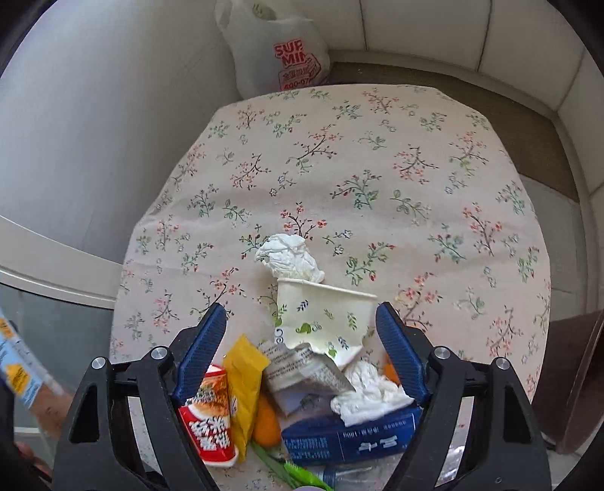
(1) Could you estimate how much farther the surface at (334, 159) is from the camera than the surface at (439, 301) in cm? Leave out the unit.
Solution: 6.5
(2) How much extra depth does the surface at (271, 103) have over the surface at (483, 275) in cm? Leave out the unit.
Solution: 12.7
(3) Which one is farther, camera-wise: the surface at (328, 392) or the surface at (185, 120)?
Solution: surface at (185, 120)
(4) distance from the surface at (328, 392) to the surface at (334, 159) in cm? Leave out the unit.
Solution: 23.1
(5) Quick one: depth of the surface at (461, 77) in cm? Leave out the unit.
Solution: 51.6
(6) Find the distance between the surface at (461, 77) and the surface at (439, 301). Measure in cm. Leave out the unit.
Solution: 85.7
